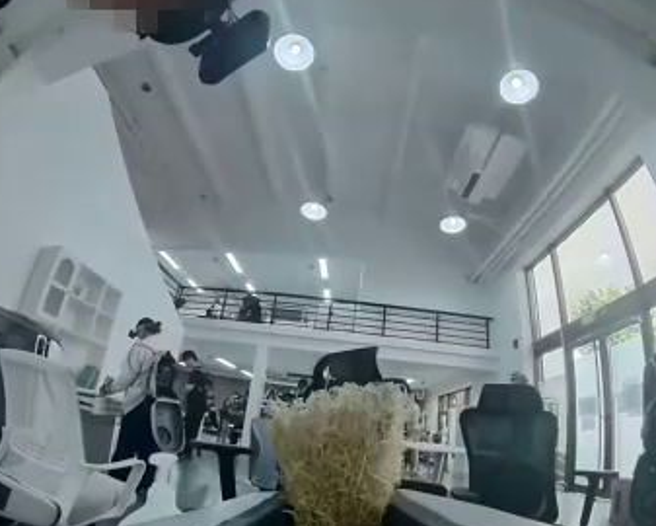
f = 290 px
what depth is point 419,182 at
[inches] 220.8 in
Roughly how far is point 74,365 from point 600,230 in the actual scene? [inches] 275.7 in
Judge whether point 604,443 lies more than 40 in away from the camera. yes
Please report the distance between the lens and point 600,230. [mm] 3699 mm
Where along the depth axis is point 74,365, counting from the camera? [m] 2.223 m
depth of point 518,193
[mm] 4944 mm
